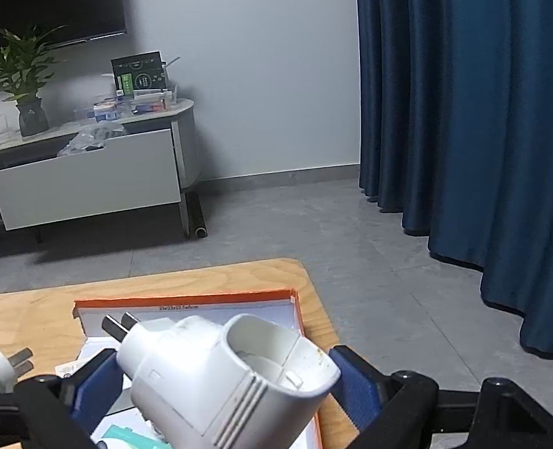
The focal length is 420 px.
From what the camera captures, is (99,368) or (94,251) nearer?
(99,368)

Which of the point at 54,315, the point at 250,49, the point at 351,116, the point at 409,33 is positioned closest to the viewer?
the point at 54,315

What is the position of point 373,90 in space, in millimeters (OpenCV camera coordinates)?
(362, -491, 1484)

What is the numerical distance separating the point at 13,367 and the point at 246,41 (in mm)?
1602

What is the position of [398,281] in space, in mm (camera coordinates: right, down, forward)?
(352, 159, 1178)

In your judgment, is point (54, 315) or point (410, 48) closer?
point (54, 315)

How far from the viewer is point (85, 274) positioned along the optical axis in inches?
49.99

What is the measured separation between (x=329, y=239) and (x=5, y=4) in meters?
1.478

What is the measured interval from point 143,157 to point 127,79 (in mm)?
452

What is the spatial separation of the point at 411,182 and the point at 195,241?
758mm

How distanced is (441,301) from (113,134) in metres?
1.069

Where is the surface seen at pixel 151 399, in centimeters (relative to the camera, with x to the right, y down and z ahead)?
(-3.3, 4.7, 10.3)

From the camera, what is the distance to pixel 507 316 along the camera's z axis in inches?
39.46

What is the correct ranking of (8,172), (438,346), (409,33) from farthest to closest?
(409,33) > (8,172) > (438,346)

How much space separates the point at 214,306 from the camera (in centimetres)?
40.1

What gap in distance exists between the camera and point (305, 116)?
5.743ft

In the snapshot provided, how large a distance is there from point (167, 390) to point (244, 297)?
302 mm

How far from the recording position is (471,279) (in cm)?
116.4

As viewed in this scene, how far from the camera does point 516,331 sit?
946 mm

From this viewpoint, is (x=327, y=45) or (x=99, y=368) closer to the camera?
(x=99, y=368)

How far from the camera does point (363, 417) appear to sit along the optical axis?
0.101 m

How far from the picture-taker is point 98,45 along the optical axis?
1.443 m

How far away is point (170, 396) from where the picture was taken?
100 millimetres
